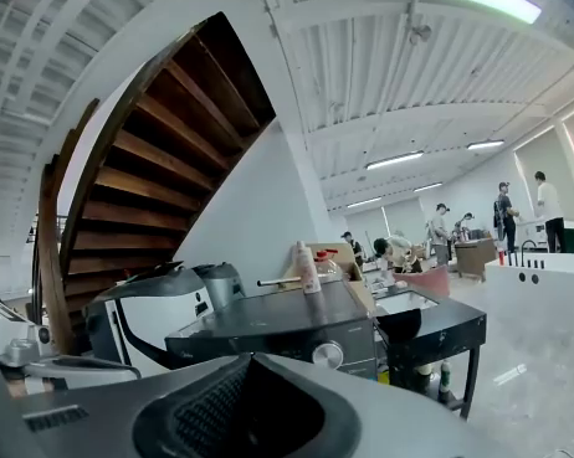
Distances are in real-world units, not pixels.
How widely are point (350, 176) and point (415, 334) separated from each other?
161.42 inches

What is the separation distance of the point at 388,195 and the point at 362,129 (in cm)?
371.1

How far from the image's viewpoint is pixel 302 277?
0.739 meters

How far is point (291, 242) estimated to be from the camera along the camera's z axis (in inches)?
74.45

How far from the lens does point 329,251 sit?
3.990 ft

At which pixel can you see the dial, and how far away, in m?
[324, 355], 0.329 m

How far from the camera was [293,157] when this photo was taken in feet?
6.526

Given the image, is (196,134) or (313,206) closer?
(196,134)

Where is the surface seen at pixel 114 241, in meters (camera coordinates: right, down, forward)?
(-1.481, 0.050, 1.231)

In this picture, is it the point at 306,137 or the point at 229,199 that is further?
the point at 306,137

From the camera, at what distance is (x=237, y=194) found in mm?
1969

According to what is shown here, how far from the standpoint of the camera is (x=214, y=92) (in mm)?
1309

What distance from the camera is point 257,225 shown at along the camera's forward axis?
6.325 feet

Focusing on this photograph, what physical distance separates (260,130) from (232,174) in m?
0.552

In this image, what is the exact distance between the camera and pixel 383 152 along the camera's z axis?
3631 millimetres

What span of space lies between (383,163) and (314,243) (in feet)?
8.596

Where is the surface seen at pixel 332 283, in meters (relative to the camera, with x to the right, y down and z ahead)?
(0.212, 0.243, 0.838)

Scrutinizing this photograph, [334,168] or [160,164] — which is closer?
[160,164]
